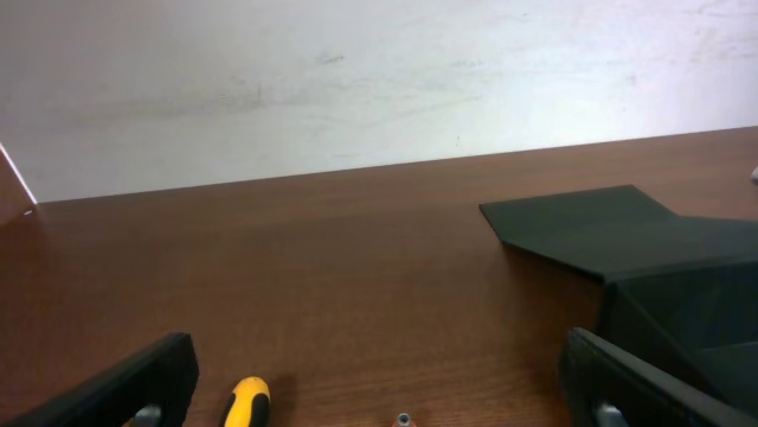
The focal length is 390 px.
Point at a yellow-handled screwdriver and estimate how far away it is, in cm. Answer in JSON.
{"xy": [249, 407], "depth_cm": 23.7}
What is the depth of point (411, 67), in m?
0.567
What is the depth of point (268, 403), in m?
0.252
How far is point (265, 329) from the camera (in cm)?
33.8
